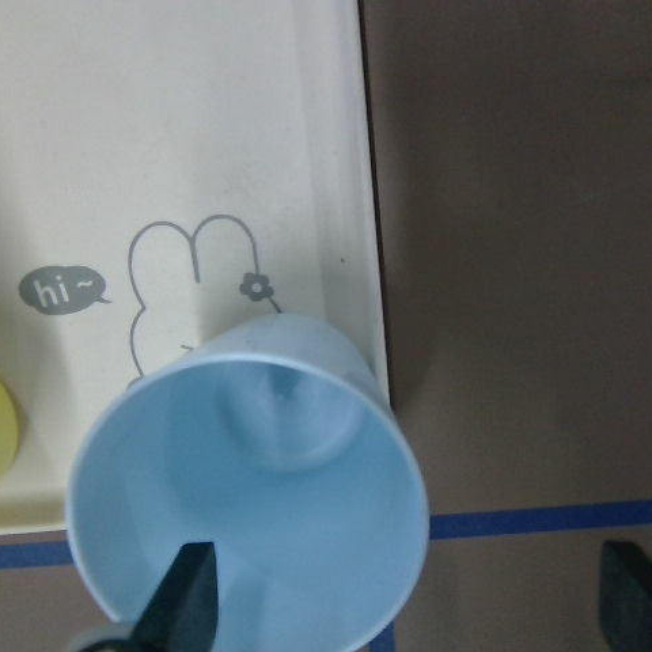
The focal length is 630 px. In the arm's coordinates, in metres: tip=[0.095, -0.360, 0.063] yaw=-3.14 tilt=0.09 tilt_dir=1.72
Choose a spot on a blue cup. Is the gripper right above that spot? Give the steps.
Blue cup: pixel (261, 447)
Where the gripper would land: (400, 455)
Error right in the image ≈ -0.048 m
Error up in the image ≈ 0.006 m
Image right, in the arm's axes = (cos(yaw), sin(yaw)) = (cos(-3.14), sin(-3.14)) = (-1.000, -0.002)
Image up, in the arm's axes = (-sin(yaw), cos(yaw)) = (0.002, -1.000)
Move = error right · image right + error up · image up = -0.048 · (-1.000, -0.002) + 0.006 · (0.002, -1.000) = (0.048, -0.006) m
New position = tip + move = (0.095, -0.360) + (0.048, -0.006) = (0.143, -0.366) m
Length of the move = √(0.048² + (-0.006)²) = 0.048 m
Lined up (within 0.02 m)? 0.048 ≥ 0.02, so no
